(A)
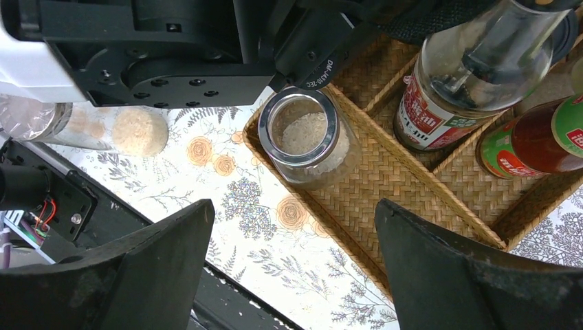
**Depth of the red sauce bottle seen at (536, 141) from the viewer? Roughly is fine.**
201 mm from the camera.

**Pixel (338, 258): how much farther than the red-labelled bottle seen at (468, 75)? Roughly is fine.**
Looks like 181 mm.

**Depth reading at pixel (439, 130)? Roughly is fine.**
Looks like 216 mm.

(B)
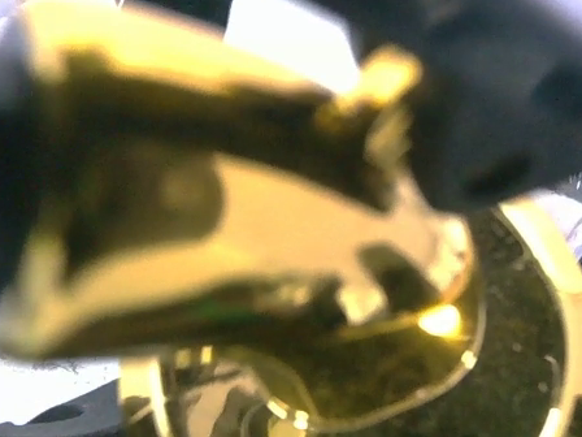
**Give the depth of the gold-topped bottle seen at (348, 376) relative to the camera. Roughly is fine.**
Close to 69 mm.

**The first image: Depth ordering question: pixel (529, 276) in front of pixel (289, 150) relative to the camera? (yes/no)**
Yes.

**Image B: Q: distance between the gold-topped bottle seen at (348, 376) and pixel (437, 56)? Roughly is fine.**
My estimate is 39 mm.

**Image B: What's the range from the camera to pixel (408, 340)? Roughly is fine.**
69 mm from the camera.

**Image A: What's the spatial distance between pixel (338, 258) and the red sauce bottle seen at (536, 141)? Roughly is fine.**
Estimated: 213 mm.

